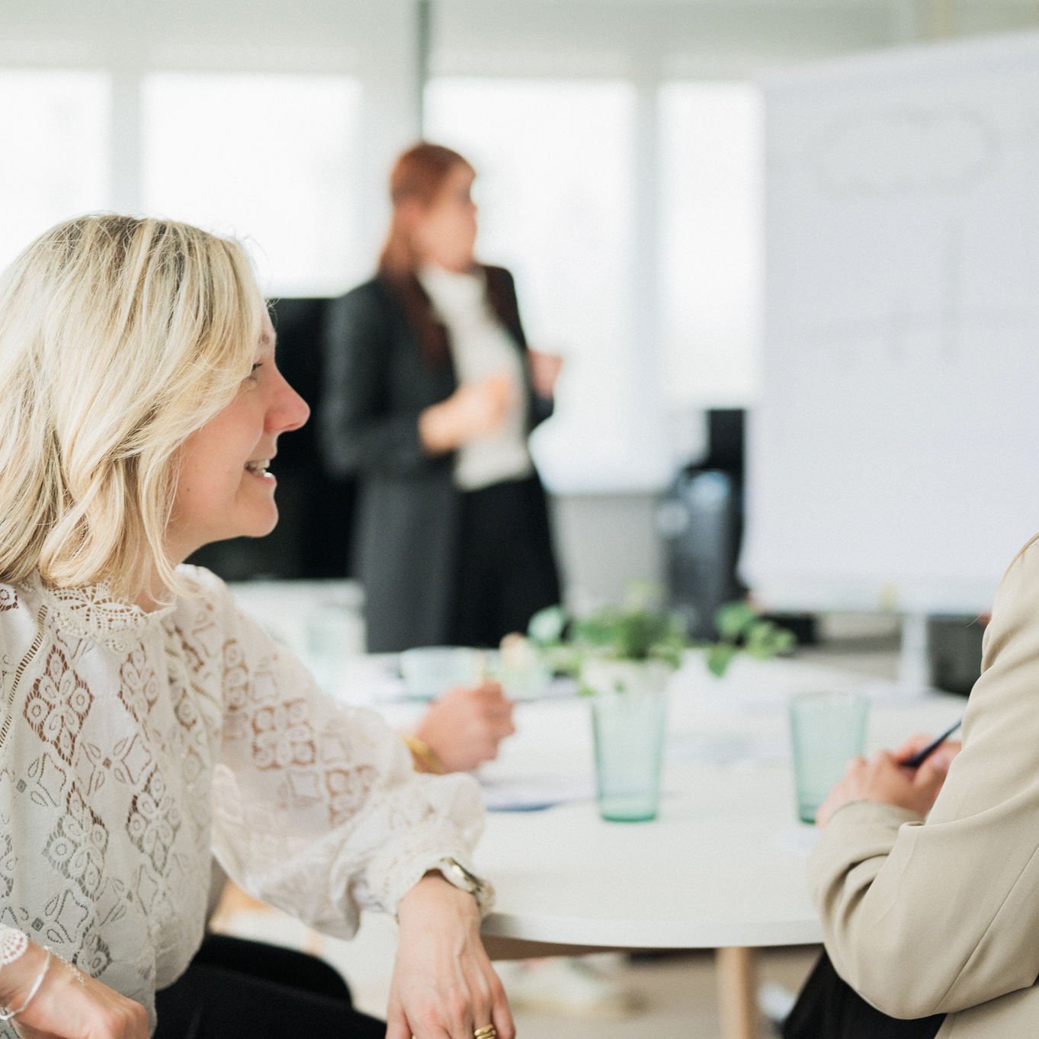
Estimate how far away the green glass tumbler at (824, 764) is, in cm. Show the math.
Edges: (812, 693), (812, 823)
True size: about 12.4 cm
Size in pixels = 823 - 693 = 130 px
Focal length: about 1360 px
Depth = focal length * true size / size in pixels = 1360 * 12.4 / 130 = 129.7 cm
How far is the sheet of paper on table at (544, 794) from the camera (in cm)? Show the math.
Edges: (482, 795), (595, 792)
True size: about 12.2 cm
Size in pixels = sqrt((595 - 482)^2 + (795 - 792)^2) = 113 px
Depth = focal length * true size / size in pixels = 1360 * 12.2 / 113 = 146.8 cm
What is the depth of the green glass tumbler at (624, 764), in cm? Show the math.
Edges: (628, 693), (628, 821)
True size: about 12.2 cm
Size in pixels = 821 - 693 = 128 px
Depth = focal length * true size / size in pixels = 1360 * 12.2 / 128 = 129.6 cm
